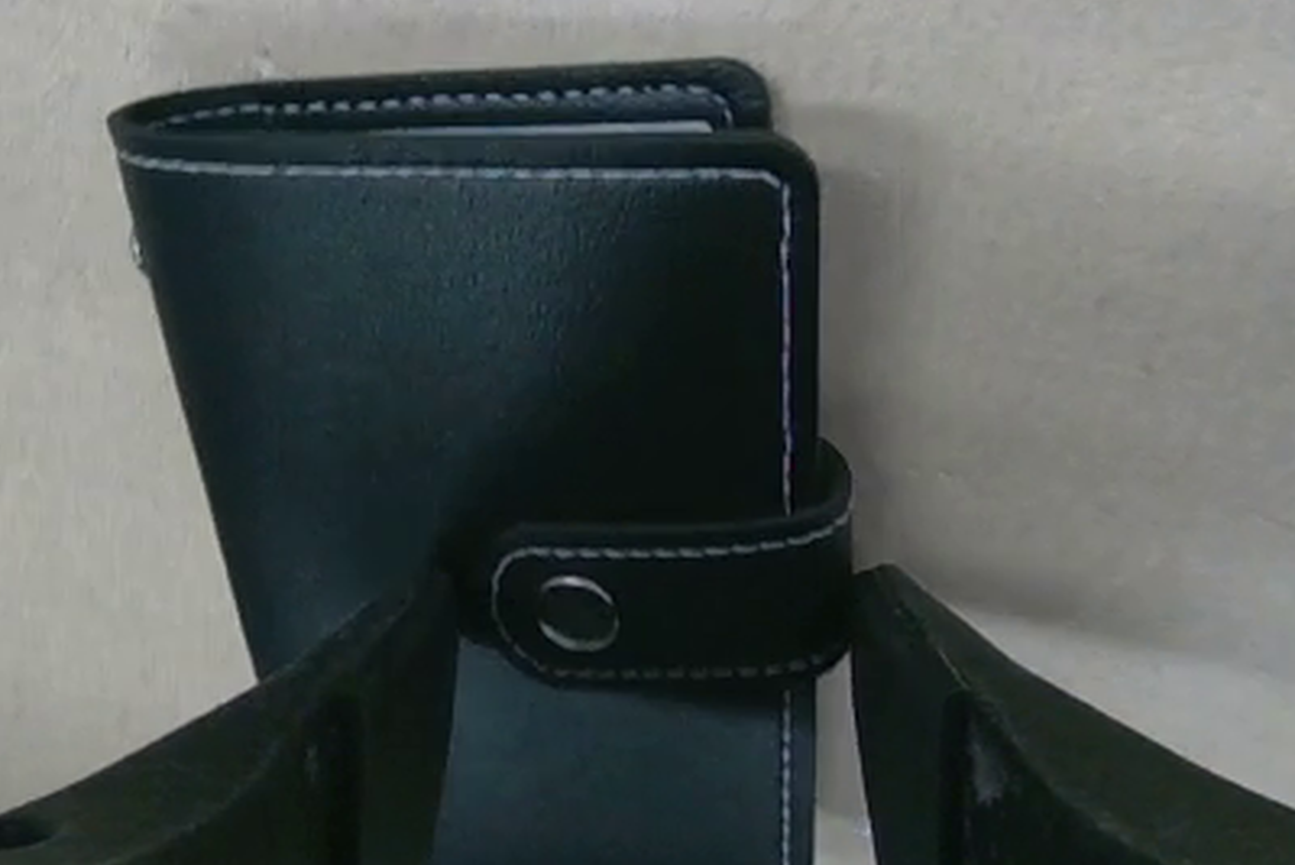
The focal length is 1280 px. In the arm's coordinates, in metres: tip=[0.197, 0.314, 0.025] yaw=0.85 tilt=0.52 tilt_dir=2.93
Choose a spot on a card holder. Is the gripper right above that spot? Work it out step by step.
Card holder: at (480, 332)
Going straight down, the gripper lands at: (652, 596)
Error right in the image ~ -0.015 m
Error up in the image ~ 0.035 m
Image right, in the arm's axes = (cos(yaw), sin(yaw)) = (cos(0.85), sin(0.85)) = (0.660, 0.751)
Image up, in the arm's axes = (-sin(yaw), cos(yaw)) = (-0.751, 0.660)
Move = error right * image right + error up * image up = -0.015 * (0.660, 0.751) + 0.035 * (-0.751, 0.660) = (-0.036, 0.012) m
New position = tip + move = (0.197, 0.314) + (-0.036, 0.012) = (0.161, 0.326) m
Distance to move = sqrt((-0.036)**2 + 0.012**2) = 0.038 m
Lined up (within 0.02 m)? 0.038 >= 0.02, so no
